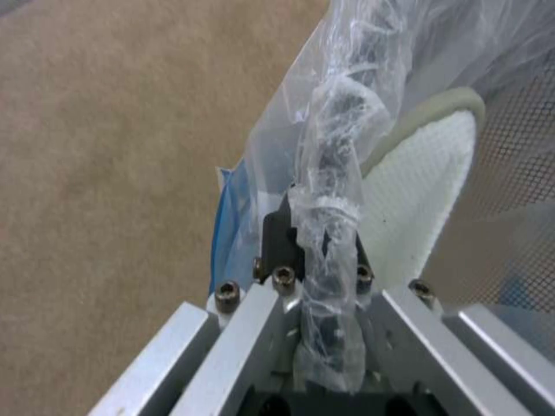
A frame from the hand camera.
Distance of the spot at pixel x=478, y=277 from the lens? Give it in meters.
About 0.216 m.
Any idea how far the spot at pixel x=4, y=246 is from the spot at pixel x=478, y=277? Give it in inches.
About 20.5 in.
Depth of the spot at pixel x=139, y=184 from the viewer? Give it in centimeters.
About 42.6 cm.
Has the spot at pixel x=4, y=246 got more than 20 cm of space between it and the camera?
Yes.
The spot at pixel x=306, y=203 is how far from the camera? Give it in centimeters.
About 10.3 cm.
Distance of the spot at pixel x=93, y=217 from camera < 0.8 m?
Yes.
